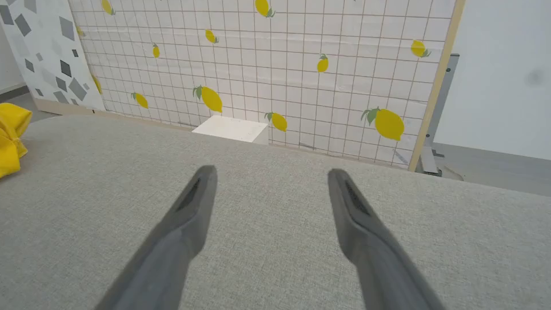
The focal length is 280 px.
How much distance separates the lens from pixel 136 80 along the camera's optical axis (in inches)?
41.24

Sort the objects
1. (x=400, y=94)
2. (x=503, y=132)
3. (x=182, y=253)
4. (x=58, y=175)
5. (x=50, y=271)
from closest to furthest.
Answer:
1. (x=182, y=253)
2. (x=50, y=271)
3. (x=58, y=175)
4. (x=400, y=94)
5. (x=503, y=132)

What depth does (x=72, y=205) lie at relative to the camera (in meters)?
0.285

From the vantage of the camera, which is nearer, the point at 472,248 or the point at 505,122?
the point at 472,248

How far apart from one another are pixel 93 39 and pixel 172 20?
1.301 feet

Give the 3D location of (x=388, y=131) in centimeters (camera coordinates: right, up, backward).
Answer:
(31.8, 6.6, -80.5)

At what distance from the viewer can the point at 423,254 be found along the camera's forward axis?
23.8 centimetres

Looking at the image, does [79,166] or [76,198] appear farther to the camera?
[79,166]

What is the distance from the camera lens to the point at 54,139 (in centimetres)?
42.1

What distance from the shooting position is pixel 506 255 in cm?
23.9

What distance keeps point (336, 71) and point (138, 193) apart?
0.629 metres

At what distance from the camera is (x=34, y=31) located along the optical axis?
1.100 meters

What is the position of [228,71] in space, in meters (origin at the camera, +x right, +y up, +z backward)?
(-0.146, 0.267, -0.890)

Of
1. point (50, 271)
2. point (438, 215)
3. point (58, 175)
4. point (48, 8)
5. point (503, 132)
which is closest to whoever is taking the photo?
point (50, 271)

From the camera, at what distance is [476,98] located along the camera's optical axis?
0.840m

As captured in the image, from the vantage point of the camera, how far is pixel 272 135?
3.130ft

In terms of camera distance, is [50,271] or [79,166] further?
[79,166]

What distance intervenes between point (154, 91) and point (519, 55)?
3.758 ft

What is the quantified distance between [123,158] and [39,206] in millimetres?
110

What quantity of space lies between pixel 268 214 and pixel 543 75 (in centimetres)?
90.6

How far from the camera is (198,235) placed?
84mm

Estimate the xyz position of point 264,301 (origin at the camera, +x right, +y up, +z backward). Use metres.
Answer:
(-0.008, -0.104, -0.202)

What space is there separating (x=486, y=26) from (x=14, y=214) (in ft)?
3.391
